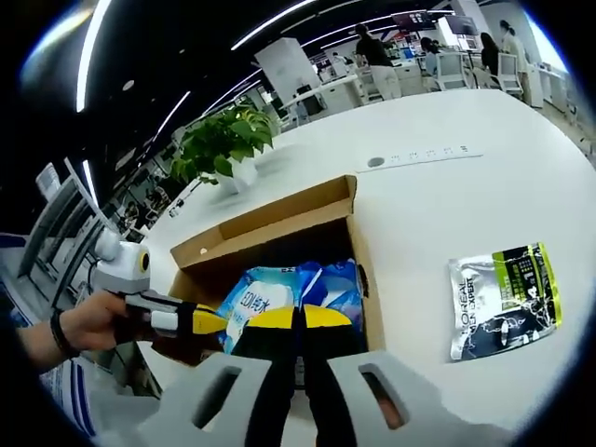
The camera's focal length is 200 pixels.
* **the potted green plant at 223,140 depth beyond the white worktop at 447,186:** 0.268 m
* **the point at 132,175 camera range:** 4.309 m
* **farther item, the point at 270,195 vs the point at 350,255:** the point at 270,195
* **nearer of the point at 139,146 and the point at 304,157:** the point at 304,157
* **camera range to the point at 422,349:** 0.131 m
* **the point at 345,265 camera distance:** 0.195 m
